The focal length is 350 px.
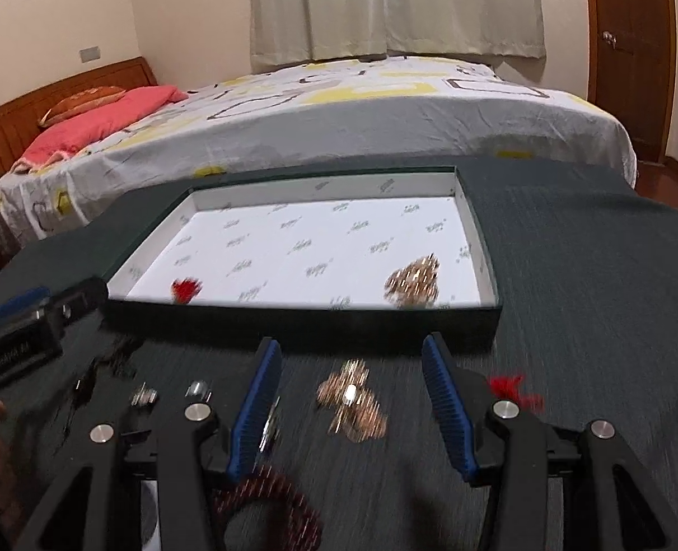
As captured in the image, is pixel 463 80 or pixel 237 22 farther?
pixel 237 22

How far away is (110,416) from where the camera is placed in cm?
18.8

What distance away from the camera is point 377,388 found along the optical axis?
0.19 m

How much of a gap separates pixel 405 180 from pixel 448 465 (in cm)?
28.6

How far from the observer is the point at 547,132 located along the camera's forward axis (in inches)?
18.79

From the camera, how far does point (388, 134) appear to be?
53.8cm

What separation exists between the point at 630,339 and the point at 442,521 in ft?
0.58

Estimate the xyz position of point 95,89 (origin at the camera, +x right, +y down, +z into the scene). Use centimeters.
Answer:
(-115.2, -84.5, 111.9)

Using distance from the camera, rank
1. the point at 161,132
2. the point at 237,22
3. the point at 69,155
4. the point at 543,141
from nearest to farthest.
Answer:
the point at 543,141, the point at 161,132, the point at 69,155, the point at 237,22

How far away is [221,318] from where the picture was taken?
221mm

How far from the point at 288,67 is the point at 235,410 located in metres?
2.06

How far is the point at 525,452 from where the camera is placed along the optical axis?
6.1 cm

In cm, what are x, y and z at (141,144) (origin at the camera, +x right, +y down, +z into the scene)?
(-45.4, -29.2, 64.6)

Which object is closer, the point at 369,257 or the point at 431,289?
the point at 431,289

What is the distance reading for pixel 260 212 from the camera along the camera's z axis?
1.258 ft

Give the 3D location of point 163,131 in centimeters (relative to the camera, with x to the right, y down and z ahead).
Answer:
(-44.2, -35.2, 71.9)

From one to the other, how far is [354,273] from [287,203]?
159 millimetres

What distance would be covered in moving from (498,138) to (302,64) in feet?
5.29

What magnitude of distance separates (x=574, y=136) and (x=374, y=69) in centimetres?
90.6

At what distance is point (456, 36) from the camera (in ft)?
4.62

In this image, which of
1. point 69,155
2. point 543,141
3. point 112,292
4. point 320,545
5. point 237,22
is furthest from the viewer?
point 237,22

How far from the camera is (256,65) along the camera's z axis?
5.656 feet

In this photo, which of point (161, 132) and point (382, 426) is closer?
point (382, 426)
